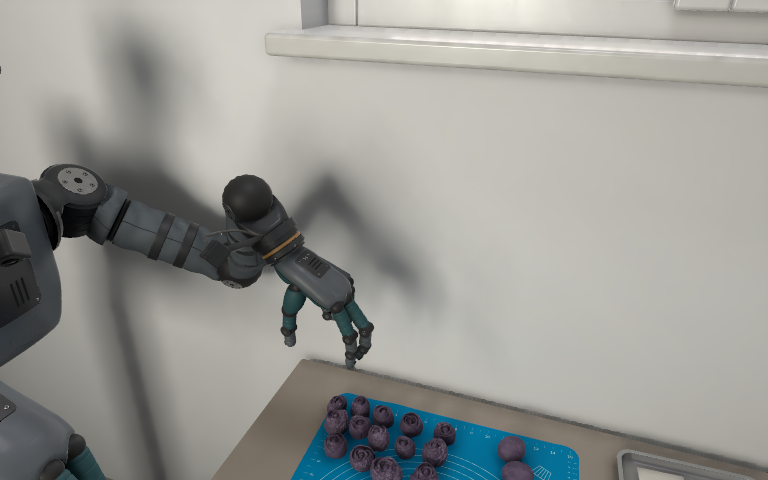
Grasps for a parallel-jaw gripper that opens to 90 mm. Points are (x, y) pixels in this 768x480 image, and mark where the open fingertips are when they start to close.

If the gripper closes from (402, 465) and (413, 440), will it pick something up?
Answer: Yes

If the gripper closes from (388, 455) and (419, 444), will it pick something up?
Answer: Yes

